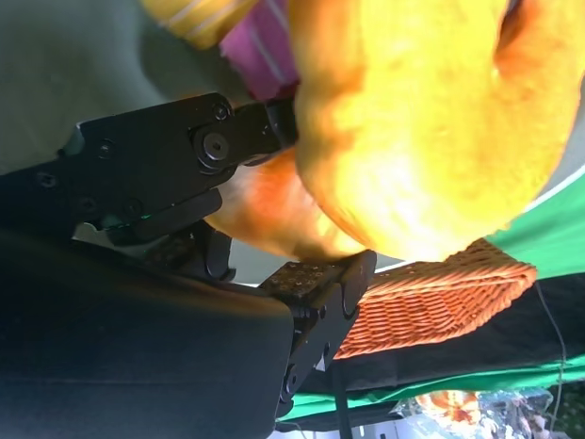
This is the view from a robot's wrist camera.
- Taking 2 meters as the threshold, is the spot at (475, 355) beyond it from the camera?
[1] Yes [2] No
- [2] No
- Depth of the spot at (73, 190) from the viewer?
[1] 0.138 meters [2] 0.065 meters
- [2] 0.065 meters
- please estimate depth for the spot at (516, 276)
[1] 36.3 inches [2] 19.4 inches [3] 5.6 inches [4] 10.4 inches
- [4] 10.4 inches
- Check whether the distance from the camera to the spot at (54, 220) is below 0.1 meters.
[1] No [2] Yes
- [2] Yes
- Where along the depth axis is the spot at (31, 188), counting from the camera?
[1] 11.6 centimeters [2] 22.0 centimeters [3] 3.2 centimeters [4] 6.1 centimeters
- [4] 6.1 centimeters
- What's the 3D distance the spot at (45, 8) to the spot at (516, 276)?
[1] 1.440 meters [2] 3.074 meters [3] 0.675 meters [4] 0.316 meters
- [4] 0.316 meters
